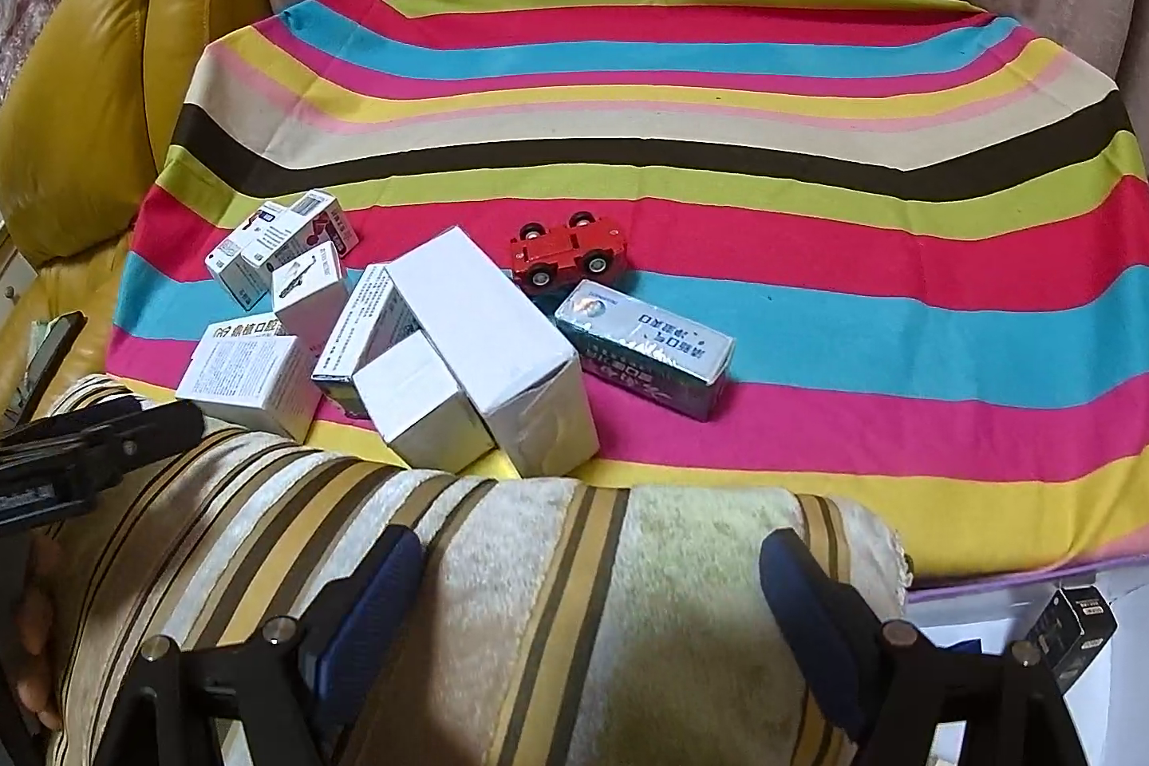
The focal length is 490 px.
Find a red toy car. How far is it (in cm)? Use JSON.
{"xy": [590, 246], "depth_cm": 21.7}
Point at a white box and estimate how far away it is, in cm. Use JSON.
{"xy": [515, 365], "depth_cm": 14.1}
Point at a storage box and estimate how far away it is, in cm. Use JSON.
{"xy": [254, 380], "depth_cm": 18.9}
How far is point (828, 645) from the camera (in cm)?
7.4
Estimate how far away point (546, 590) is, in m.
0.11
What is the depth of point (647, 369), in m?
0.19
